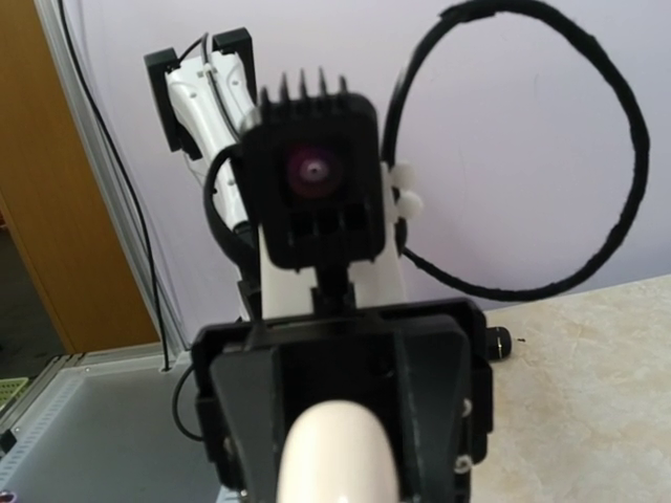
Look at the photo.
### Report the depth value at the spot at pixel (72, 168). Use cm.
Approximately 126.3 centimetres.

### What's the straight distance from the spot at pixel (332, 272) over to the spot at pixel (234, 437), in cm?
6.2 centimetres or so.

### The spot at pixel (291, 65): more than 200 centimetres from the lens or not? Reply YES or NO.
NO

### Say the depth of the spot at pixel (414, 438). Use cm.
12.6 centimetres or so.

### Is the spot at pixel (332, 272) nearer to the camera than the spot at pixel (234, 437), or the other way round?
Looks like the spot at pixel (234, 437).

